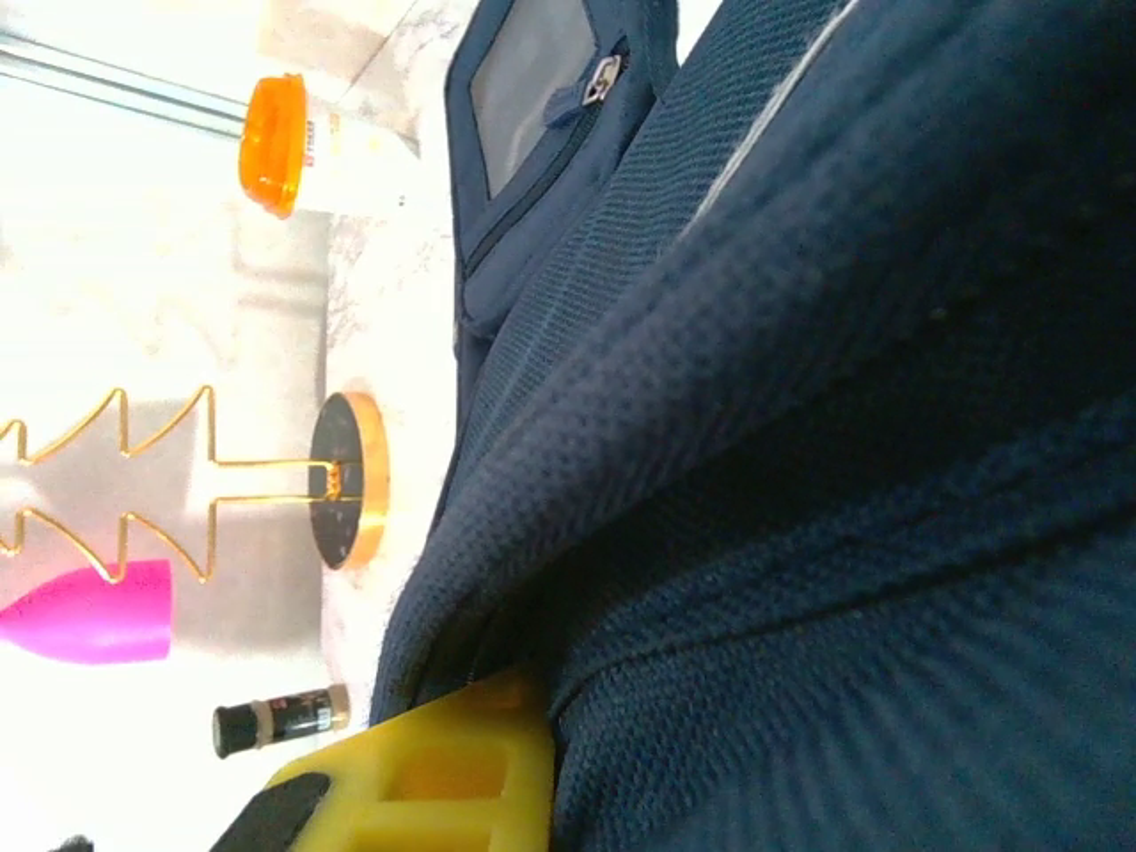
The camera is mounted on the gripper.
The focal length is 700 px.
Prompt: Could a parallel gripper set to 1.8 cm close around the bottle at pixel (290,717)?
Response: no

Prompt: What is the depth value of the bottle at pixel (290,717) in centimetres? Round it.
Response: 59 cm

